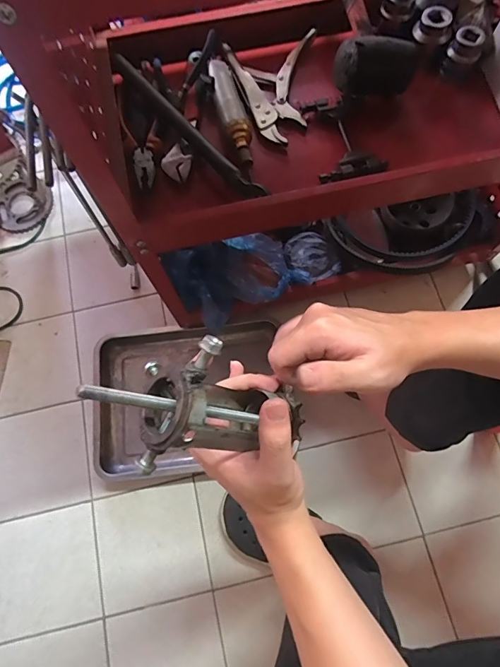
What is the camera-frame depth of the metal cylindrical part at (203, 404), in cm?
26.3
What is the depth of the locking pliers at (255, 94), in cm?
61.1
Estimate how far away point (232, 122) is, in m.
0.56
